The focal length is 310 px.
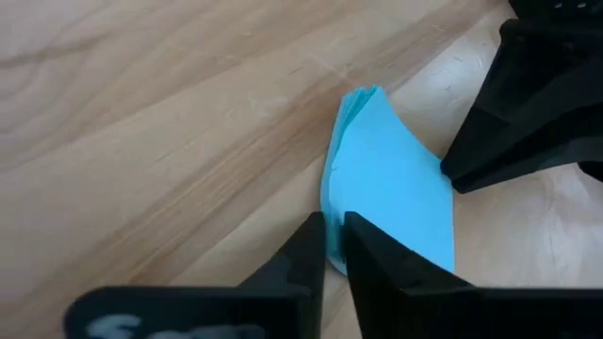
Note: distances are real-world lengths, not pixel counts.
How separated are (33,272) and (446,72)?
210 millimetres

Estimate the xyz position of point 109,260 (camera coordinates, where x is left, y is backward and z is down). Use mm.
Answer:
(48, -75, 22)

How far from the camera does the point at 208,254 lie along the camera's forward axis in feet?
0.288

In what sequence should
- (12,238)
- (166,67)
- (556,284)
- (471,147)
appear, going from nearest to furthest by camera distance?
(12,238), (166,67), (471,147), (556,284)

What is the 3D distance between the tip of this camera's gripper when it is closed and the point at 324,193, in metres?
0.012

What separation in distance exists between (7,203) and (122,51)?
50mm

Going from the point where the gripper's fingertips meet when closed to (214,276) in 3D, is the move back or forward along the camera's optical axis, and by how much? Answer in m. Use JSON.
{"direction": "back", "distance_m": 0.022}

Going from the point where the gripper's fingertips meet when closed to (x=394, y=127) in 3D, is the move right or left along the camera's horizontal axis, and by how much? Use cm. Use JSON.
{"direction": "right", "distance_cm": 3.3}

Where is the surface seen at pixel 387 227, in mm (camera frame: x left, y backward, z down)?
(-35, -127, 23)

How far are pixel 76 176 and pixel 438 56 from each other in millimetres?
196

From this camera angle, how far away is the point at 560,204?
227 mm

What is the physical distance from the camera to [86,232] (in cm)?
7.4

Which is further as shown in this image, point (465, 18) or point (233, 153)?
point (465, 18)

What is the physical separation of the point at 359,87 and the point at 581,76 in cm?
8.8

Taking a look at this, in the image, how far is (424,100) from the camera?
16.8 cm

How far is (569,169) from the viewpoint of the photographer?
0.257 metres

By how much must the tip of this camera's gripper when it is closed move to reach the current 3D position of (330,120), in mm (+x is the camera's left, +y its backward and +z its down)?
(-1, -18, -40)

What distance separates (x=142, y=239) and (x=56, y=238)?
1.8cm

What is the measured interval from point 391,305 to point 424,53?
0.164 metres

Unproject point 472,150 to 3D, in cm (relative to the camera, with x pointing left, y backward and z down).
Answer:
(-8.2, -14.8, -1.0)

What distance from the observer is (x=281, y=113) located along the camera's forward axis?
0.376 feet

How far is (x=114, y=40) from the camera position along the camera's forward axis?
90 mm

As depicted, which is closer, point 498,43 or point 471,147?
point 471,147

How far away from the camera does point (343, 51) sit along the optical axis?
0.143 meters

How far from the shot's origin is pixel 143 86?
91 millimetres

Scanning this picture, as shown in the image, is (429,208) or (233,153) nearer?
(233,153)

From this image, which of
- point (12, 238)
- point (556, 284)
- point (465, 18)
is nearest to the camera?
point (12, 238)
